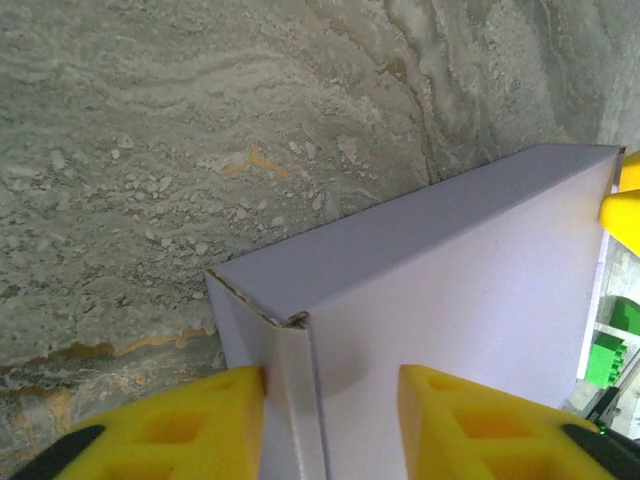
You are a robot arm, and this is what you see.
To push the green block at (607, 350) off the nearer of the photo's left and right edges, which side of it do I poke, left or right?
Left

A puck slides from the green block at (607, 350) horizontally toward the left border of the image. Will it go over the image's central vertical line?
Yes

